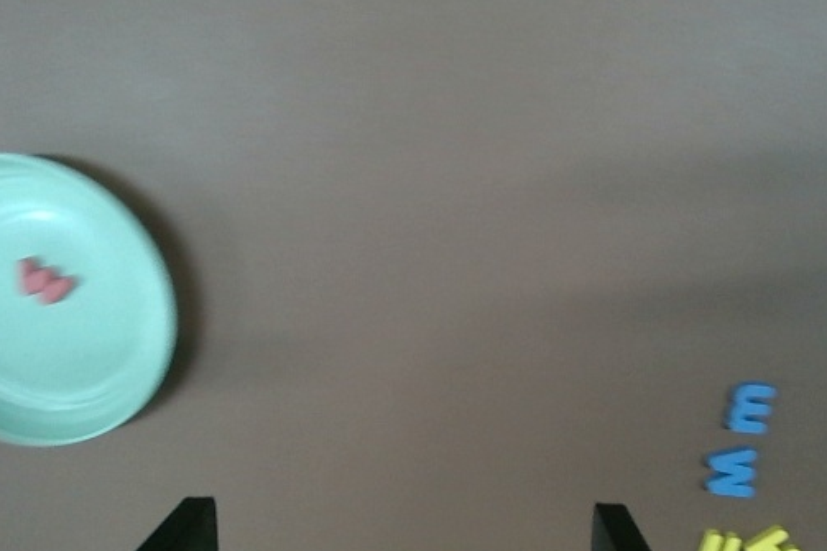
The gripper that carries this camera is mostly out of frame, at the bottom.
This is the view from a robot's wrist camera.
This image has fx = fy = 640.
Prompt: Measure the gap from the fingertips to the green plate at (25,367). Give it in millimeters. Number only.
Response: 406

